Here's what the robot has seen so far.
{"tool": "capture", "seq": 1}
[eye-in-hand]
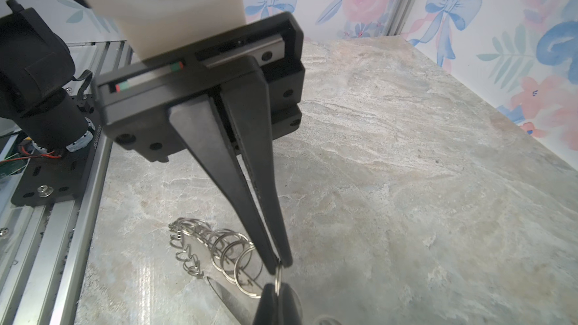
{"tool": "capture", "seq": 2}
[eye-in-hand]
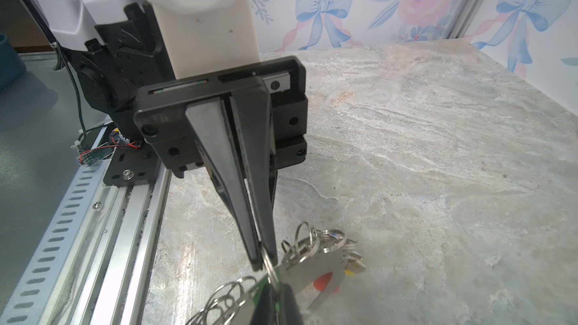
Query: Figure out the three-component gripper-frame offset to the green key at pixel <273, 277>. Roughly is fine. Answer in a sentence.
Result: Head 0.00 m to the right, 0.01 m up and 0.00 m forward.
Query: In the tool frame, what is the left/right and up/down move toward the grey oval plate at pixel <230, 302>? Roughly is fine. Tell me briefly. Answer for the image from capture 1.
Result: About 0.04 m to the left and 0.12 m down.
